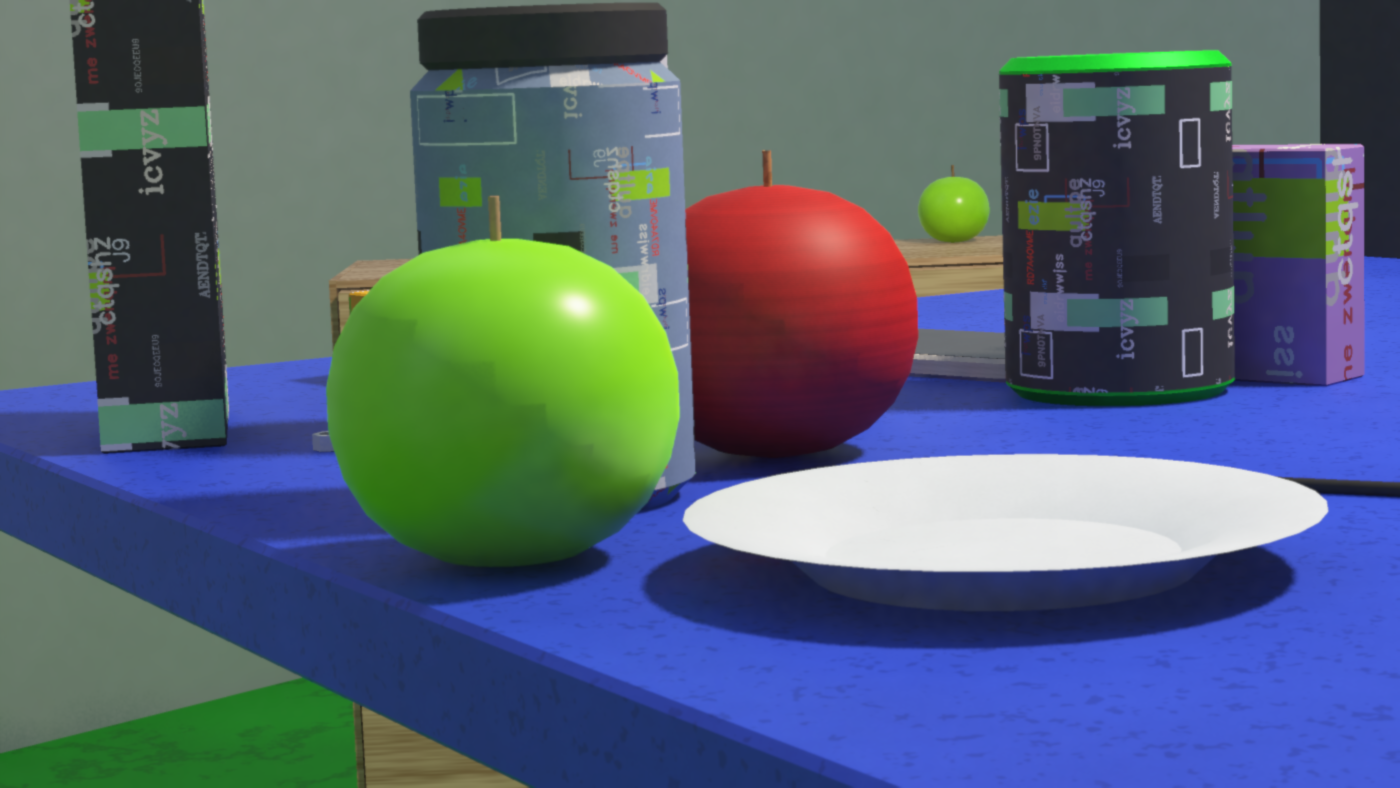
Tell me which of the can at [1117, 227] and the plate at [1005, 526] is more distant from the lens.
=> The can
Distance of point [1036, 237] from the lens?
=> Around 80.4 cm
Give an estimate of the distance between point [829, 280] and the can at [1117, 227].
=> Around 14.0 cm
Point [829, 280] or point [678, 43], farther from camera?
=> Point [678, 43]
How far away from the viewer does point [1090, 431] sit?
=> Around 75.3 cm
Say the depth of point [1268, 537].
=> Around 51.3 cm
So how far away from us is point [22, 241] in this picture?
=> Around 327.4 cm
